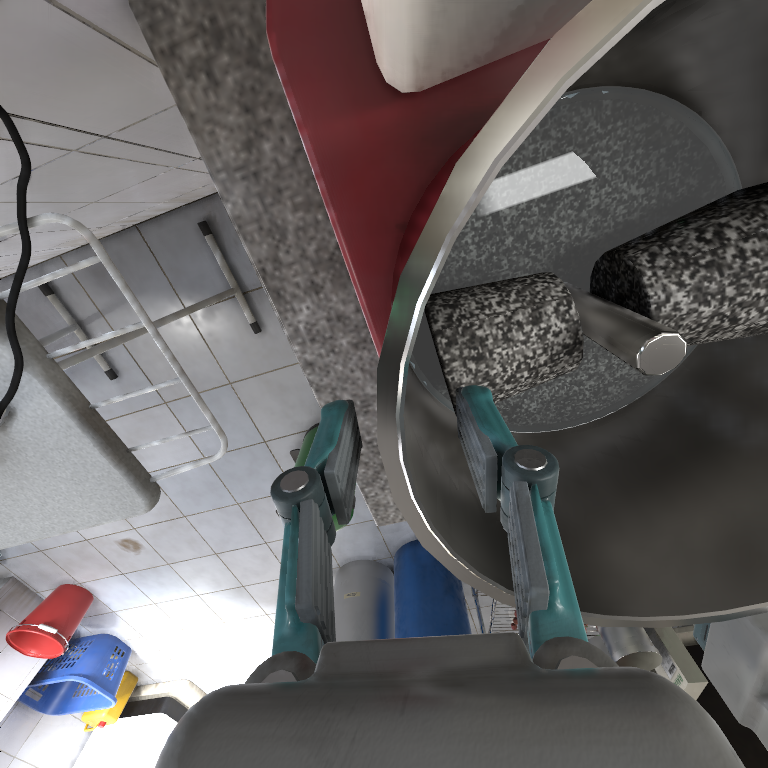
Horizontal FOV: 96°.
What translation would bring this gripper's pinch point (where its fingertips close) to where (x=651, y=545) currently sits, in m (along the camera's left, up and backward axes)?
(-0.154, -0.078, -0.074)

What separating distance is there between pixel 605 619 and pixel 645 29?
256 mm

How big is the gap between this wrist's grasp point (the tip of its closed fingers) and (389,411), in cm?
2.0

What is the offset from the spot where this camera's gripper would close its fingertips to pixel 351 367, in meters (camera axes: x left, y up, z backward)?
(0.046, 0.039, -0.253)

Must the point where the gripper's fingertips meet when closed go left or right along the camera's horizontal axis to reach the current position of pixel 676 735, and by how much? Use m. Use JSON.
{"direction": "right", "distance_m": 0.023}

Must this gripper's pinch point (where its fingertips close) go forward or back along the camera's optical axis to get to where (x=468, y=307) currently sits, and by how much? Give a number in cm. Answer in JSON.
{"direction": "forward", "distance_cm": 6.8}

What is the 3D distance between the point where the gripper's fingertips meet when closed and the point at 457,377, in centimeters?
7.6

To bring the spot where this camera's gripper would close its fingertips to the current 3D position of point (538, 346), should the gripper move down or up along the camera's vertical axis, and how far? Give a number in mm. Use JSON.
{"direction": "up", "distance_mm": 42}

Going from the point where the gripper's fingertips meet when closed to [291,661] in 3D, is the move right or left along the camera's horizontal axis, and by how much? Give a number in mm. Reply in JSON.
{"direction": "left", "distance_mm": 26}

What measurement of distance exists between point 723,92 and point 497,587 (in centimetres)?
28.2

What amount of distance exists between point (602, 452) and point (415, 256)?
266mm

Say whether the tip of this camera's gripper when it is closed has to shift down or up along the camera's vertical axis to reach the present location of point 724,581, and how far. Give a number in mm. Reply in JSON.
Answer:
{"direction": "down", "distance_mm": 84}

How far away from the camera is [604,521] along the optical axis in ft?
0.748

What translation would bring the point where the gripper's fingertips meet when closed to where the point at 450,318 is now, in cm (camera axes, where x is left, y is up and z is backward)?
(-2.9, 5.9, -6.6)

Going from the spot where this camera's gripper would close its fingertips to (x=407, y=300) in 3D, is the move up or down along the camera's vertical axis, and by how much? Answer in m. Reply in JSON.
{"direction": "up", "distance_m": 0.045}

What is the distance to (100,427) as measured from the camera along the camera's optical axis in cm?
40.0

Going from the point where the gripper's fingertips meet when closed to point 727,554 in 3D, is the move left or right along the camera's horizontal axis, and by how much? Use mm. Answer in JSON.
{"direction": "right", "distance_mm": 182}

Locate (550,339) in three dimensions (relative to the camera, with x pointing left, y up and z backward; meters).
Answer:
(-0.095, 0.025, -0.196)

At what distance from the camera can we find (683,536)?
0.207 m

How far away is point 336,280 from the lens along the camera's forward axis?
0.343 meters
